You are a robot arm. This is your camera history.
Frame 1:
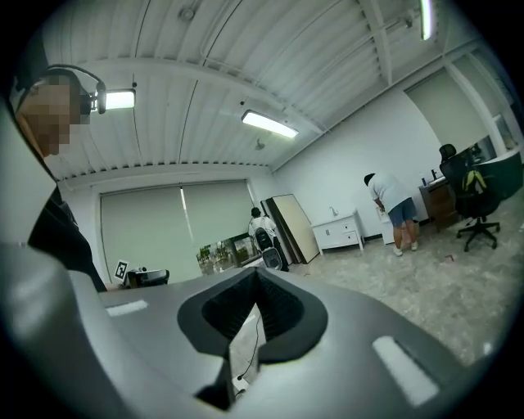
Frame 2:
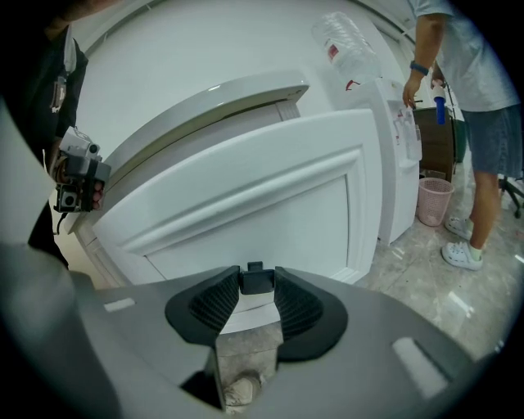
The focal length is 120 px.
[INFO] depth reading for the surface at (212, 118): 0.21 m
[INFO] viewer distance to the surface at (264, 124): 0.25 m
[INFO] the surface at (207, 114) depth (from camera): 0.19 m
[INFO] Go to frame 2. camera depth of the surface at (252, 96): 0.19 m
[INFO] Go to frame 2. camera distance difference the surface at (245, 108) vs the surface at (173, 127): 0.04 m
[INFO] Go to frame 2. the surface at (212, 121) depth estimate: 0.22 m
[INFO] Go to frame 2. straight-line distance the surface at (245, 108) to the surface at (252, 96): 0.04 m
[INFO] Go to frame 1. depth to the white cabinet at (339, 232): 2.40 m
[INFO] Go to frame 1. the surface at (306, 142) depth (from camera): 2.92 m
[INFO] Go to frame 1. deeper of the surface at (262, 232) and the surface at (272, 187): the surface at (272, 187)
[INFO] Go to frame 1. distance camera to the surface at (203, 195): 2.82 m
